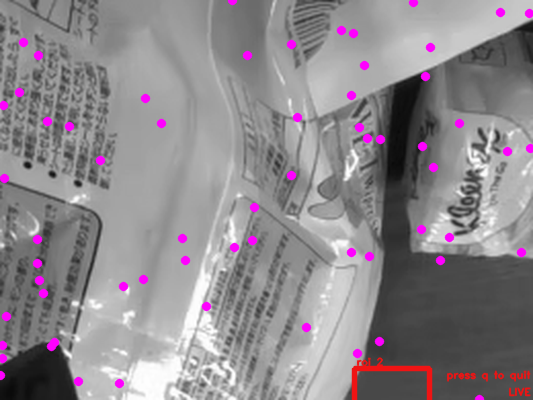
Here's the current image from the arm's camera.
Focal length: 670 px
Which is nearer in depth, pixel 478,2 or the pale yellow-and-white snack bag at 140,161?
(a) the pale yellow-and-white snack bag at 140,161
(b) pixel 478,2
b

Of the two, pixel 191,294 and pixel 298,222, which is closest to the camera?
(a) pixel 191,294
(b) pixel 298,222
b

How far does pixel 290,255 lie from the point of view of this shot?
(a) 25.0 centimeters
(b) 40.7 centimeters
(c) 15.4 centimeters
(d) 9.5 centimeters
c

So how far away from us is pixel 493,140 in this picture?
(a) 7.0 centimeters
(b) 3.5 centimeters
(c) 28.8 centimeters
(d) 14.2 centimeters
d

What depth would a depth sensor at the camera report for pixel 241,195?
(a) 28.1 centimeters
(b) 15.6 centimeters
b

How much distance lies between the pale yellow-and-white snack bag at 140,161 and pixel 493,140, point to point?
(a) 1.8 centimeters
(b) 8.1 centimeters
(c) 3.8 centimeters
b

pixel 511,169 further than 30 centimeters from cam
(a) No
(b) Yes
a

